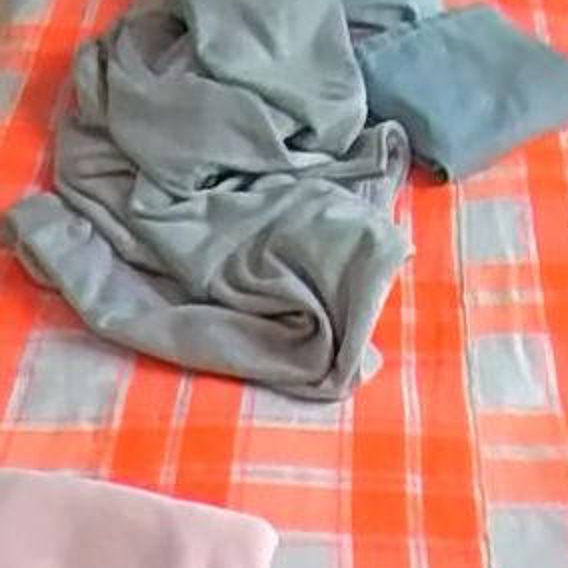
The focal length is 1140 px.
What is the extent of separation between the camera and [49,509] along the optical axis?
681mm

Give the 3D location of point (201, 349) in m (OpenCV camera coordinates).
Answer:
(-0.065, 0.051, 0.888)

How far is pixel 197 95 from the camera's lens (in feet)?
3.396

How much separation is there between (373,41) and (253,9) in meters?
0.133

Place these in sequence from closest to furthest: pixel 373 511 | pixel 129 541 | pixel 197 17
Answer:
pixel 129 541 < pixel 373 511 < pixel 197 17

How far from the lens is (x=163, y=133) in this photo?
3.360 feet

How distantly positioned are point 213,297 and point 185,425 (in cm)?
12.1

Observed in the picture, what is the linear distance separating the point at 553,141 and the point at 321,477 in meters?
0.478

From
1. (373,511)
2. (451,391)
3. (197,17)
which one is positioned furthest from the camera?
(197,17)

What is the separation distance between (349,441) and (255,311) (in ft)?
0.454

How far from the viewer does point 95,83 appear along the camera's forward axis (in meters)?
1.149

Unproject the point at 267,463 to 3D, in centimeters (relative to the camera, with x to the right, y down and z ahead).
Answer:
(-1.2, 12.7, 81.1)

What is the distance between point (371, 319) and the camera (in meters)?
0.890

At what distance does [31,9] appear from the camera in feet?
4.626

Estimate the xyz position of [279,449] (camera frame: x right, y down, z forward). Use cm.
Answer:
(-0.4, 11.9, 82.3)

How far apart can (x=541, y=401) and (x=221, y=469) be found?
26.5 cm

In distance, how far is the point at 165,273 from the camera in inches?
37.50

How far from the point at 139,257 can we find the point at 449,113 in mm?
363

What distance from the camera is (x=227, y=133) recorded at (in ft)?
3.379

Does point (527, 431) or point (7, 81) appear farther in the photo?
point (7, 81)

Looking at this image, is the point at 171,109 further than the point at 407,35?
No

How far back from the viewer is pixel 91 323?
922mm

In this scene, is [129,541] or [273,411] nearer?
[129,541]
